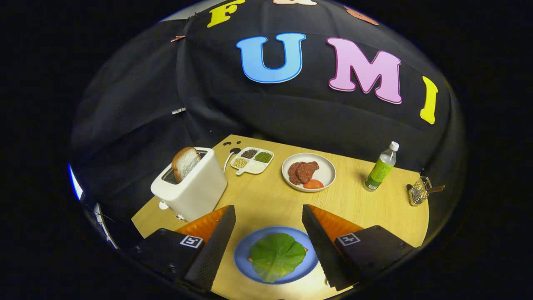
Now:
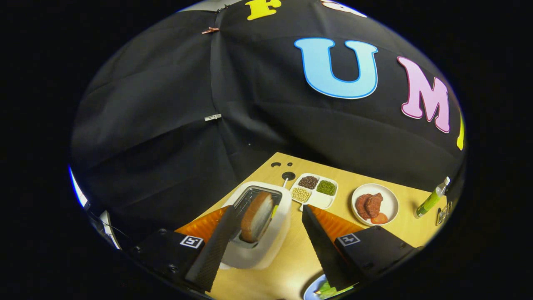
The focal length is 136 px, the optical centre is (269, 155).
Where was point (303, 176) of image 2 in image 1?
[246, 149]
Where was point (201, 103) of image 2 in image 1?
[169, 99]
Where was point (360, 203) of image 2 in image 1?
[292, 169]
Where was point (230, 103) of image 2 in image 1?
[192, 97]
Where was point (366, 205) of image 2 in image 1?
[297, 171]
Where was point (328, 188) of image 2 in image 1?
[264, 157]
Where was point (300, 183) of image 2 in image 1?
[241, 155]
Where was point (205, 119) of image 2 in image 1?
[172, 112]
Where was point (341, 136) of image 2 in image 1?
[277, 114]
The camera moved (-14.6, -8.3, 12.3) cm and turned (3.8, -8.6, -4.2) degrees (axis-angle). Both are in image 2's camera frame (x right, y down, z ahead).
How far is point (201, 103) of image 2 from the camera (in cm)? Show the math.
Same point in image 1: (169, 99)
Lens distortion: too large to triangulate
Depth by eye ≈ 61.3 cm
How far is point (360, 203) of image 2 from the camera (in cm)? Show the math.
Same point in image 1: (292, 169)
Lens distortion: too large to triangulate
Depth by eye ≈ 34.5 cm
